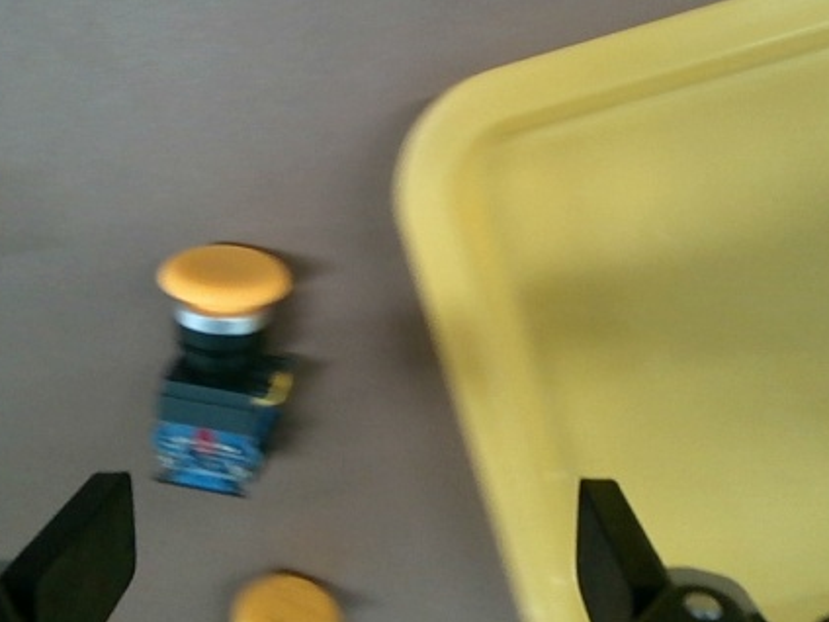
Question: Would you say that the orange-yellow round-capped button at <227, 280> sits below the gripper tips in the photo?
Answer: No.

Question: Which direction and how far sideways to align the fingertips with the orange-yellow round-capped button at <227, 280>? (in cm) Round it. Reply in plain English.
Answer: For the fingers to line up with the orange-yellow round-capped button at <227, 280>, the hand should shift 5cm left.

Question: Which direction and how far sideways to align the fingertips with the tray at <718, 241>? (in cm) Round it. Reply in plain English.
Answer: For the fingers to line up with the tray at <718, 241>, the hand should shift 11cm right.

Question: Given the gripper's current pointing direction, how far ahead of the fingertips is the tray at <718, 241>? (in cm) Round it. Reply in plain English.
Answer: Projected onto the approach axis, the distance from the fingertips to the tray at <718, 241> comes to 9cm.

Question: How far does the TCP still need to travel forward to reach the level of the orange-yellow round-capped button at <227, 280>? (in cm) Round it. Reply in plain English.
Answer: In the pointing direction, the distance still to close between the jaws and the orange-yellow round-capped button at <227, 280> is 8cm.

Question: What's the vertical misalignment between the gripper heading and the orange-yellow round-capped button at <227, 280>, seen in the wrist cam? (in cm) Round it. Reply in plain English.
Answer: Aligning the fingers with the orange-yellow round-capped button at <227, 280>, as seen in the wrist camera, takes a vertical move of 3cm up.

